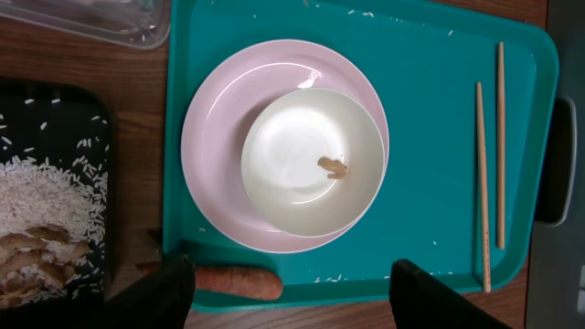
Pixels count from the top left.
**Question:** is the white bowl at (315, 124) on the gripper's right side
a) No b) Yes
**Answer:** b) Yes

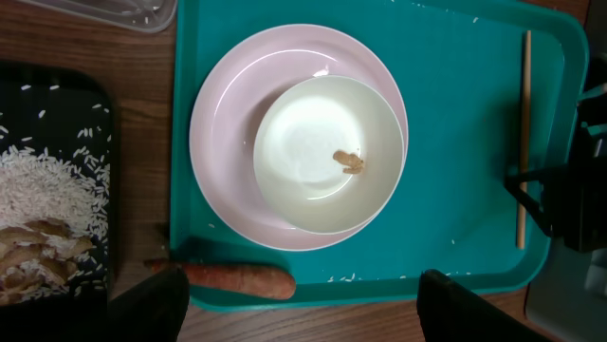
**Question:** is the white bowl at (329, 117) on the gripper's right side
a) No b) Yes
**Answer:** b) Yes

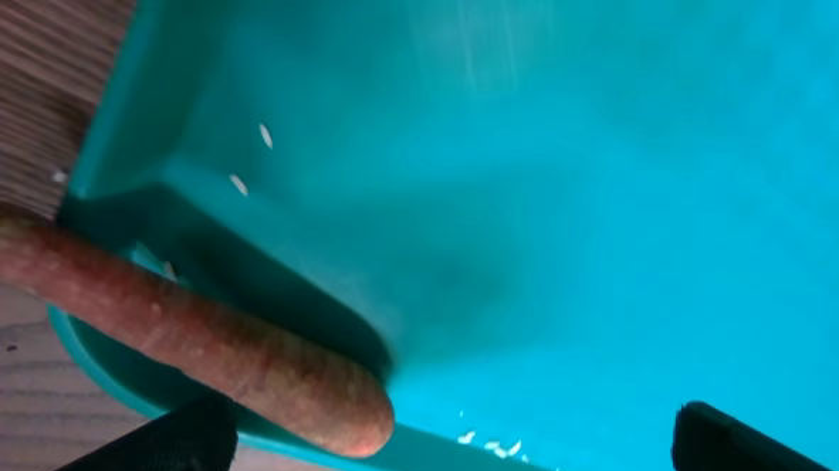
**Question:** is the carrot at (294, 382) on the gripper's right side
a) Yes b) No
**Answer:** b) No

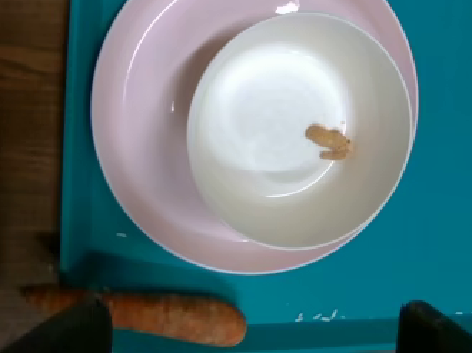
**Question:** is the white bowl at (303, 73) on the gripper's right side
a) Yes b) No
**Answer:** a) Yes

